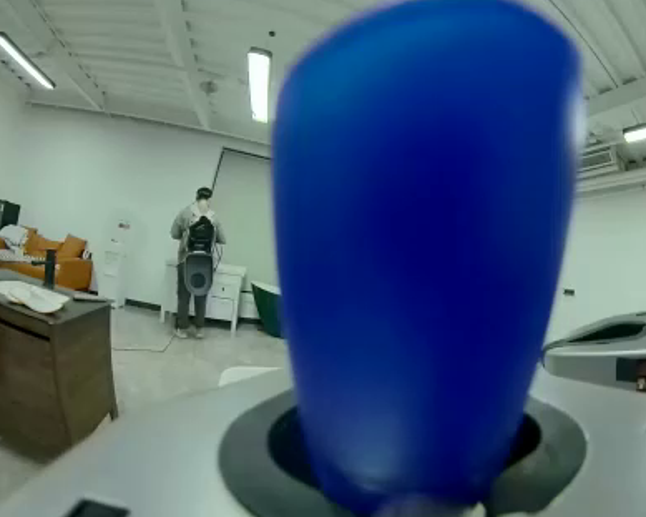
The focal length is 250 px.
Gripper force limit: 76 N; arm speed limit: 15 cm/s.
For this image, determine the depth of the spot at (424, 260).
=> approximately 0.04 m
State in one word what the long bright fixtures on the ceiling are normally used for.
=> Lighting
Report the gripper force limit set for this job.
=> 76 N
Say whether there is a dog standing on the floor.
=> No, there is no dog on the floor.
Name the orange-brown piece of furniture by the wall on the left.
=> It is a sofa.
